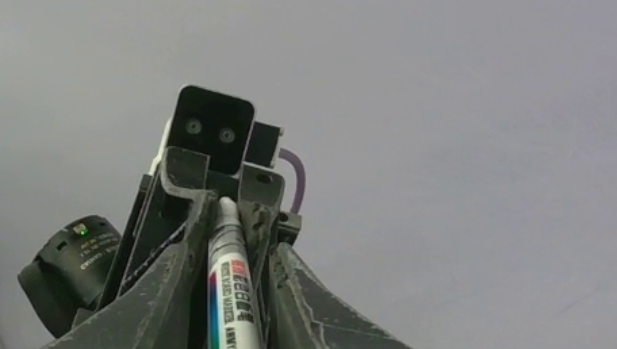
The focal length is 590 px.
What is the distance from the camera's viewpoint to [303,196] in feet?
2.365

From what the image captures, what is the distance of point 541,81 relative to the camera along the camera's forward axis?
0.722 meters

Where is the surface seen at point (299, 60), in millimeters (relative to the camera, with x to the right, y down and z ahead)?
(-13, -135, 697)

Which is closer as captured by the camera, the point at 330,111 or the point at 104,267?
the point at 104,267

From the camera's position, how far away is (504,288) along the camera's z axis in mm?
759

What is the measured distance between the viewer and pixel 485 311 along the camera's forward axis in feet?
2.499

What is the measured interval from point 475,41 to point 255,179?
514 millimetres

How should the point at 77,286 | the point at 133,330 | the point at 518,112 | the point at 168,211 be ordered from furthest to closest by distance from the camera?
the point at 518,112 → the point at 77,286 → the point at 168,211 → the point at 133,330

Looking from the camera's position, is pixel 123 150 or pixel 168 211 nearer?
pixel 168 211

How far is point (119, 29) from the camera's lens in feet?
2.218

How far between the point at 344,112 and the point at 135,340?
63.9 cm

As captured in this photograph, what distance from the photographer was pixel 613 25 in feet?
2.357

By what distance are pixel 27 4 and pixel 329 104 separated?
0.380m

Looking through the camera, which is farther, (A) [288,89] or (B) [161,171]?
(A) [288,89]

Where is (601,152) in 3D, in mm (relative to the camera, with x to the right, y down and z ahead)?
(344, -26, 742)

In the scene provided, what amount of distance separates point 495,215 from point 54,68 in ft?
1.855

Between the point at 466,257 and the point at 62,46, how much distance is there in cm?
55.6

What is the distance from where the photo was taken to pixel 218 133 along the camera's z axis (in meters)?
0.309

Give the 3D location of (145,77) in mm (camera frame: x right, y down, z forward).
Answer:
(-197, -117, 687)

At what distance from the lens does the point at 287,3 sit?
0.686 m

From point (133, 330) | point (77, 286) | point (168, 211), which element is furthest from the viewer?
point (77, 286)

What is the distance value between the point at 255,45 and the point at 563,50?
0.357 metres

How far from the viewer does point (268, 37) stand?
2.264 ft
